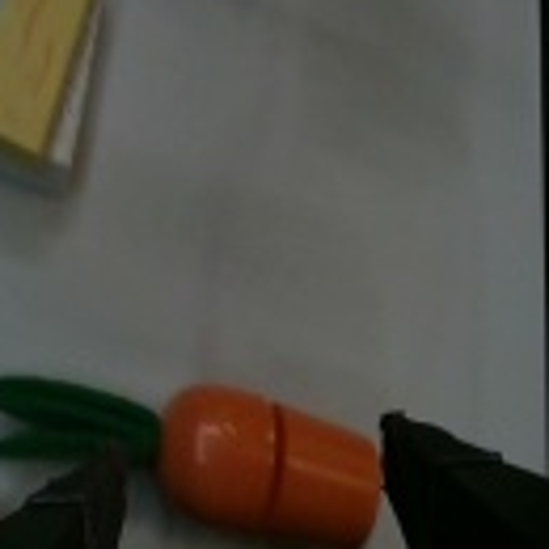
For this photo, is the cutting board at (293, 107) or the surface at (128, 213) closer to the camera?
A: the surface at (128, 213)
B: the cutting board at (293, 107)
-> A
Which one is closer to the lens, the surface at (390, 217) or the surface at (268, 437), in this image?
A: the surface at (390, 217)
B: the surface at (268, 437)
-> B
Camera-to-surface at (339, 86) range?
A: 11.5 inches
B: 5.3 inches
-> A
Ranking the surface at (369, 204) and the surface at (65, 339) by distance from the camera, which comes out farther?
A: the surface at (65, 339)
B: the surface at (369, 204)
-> B
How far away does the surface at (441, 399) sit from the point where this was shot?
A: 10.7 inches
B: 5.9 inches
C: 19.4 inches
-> A
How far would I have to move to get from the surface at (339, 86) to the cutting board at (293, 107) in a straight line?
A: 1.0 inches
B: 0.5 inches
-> A
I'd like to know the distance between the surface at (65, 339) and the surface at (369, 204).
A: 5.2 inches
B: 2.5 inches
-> A
